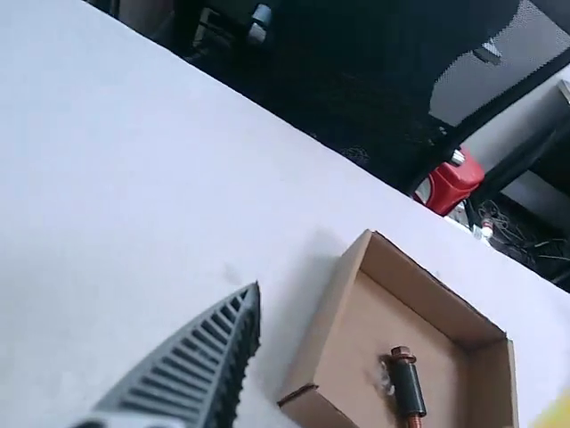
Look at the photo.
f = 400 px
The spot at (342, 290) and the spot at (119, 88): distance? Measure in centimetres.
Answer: Just about 26.4 centimetres.
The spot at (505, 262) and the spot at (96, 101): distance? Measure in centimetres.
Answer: Just about 47.4 centimetres.
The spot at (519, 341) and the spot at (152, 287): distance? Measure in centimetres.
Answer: Just about 36.7 centimetres.
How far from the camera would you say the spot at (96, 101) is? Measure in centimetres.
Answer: Approximately 34.1 centimetres.
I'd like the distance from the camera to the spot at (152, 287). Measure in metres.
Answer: Its depth is about 0.262 metres.
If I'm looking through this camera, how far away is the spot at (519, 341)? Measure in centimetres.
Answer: Close to 41.1 centimetres.
